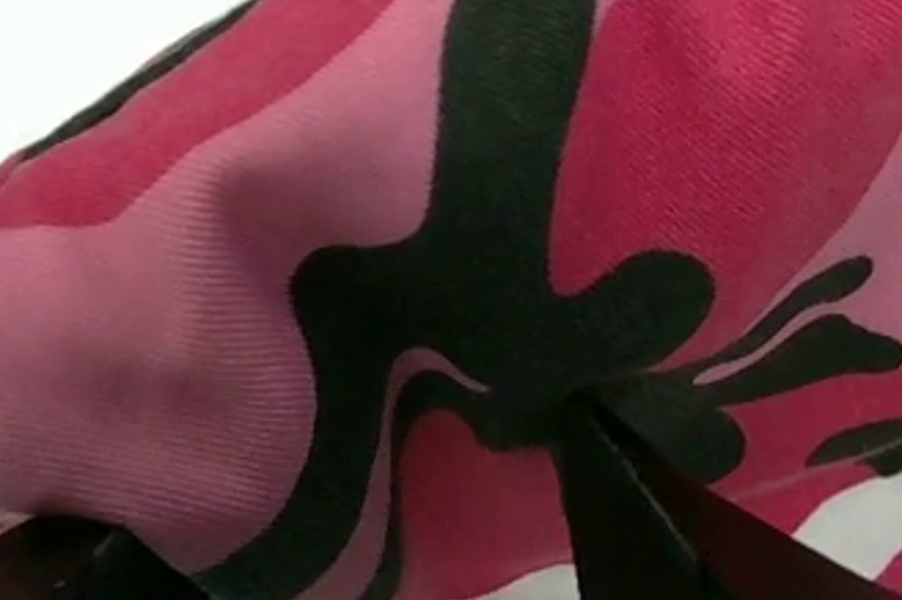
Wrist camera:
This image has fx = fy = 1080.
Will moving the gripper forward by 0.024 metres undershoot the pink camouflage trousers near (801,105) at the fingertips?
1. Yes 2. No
2. No
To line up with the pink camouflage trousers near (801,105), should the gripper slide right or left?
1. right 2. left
1. right
